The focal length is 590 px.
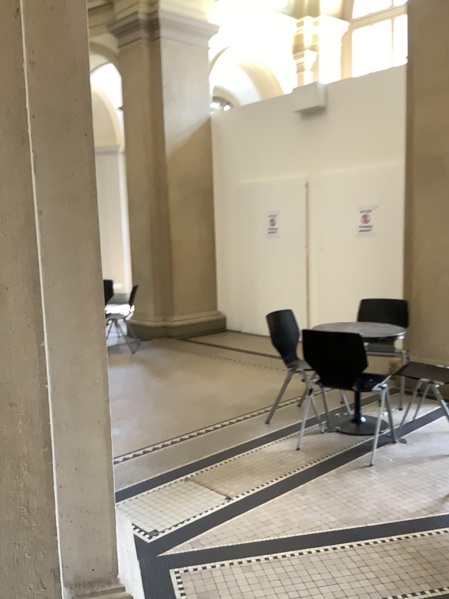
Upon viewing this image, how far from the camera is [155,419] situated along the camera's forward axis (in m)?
4.50

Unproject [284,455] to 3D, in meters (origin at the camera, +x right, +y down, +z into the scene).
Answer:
(0.38, 0.99, 3.75)

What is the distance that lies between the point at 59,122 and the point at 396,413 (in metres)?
3.48

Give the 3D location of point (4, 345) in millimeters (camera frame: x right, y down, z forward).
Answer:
(-616, 128, 1634)

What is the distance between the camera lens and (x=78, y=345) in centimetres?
186

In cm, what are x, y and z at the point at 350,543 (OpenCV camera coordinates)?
(57, 110, 266)

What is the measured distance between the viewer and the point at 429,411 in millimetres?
4400

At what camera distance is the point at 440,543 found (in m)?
2.67

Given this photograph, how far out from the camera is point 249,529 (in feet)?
9.23

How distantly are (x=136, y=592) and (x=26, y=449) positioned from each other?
99 centimetres

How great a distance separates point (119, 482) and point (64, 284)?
1.92 meters

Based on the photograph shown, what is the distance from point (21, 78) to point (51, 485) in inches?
45.3

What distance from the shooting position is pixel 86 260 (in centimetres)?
183

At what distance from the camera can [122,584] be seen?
2231 mm

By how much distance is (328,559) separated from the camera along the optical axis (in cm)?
254

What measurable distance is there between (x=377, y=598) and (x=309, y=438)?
68.8 inches

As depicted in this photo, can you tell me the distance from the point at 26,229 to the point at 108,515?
0.97 m

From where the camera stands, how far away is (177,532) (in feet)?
9.17
